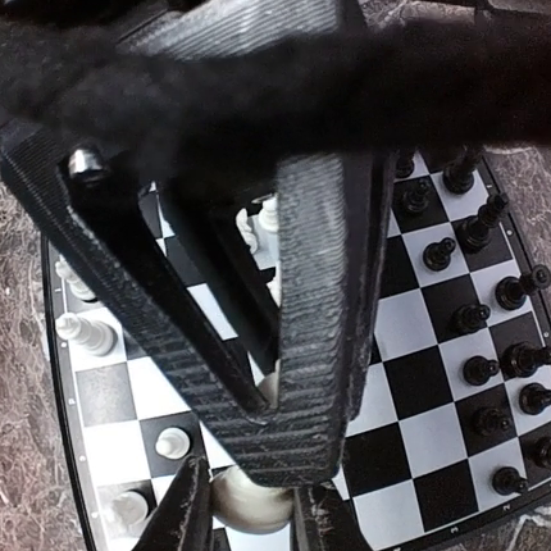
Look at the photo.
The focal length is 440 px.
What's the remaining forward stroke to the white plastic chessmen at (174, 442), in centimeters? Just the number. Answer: 7.7
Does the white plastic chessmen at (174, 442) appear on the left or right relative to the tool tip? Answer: left
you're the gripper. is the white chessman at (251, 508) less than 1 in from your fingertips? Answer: yep
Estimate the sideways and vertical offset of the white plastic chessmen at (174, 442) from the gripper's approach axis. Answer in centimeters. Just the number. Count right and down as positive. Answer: [-3.7, 8.2]
